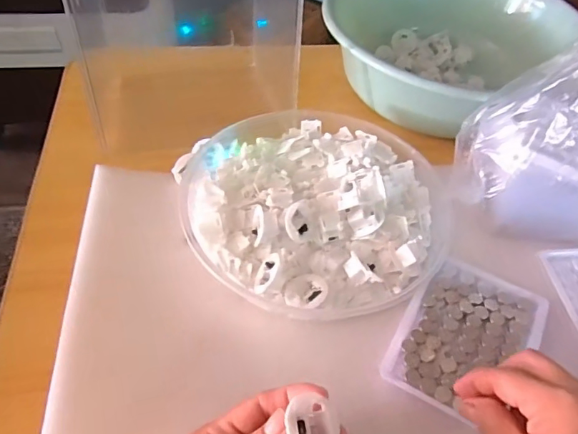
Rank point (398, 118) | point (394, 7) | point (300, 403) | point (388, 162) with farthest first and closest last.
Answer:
1. point (394, 7)
2. point (398, 118)
3. point (388, 162)
4. point (300, 403)

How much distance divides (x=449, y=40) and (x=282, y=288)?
1.509 ft

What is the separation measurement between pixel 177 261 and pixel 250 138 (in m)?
0.157

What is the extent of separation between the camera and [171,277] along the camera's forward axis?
387mm

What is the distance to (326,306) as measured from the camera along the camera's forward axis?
0.372m

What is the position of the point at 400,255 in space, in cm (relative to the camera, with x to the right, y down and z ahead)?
(8.8, 3.0, 38.6)

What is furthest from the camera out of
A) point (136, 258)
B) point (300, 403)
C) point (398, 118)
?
point (398, 118)

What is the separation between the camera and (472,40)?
64.5 cm

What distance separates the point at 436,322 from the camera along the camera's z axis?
374 mm

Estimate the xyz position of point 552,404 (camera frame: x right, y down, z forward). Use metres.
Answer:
(0.144, 0.102, 0.267)

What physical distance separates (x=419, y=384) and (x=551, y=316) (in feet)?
0.413

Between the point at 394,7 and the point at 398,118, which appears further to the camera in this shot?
the point at 394,7

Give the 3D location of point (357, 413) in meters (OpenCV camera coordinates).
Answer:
(0.048, 0.138, 0.345)

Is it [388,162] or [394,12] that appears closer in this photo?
[388,162]

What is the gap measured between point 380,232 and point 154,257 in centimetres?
18.5

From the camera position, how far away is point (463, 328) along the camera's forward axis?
1.221ft

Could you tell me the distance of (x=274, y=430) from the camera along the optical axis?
260 mm

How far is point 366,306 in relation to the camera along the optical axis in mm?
382

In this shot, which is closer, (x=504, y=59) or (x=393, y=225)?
(x=393, y=225)

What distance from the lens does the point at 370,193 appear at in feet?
1.353

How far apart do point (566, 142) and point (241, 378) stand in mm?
295

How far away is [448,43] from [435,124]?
210 millimetres

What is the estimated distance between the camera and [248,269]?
15.35 inches
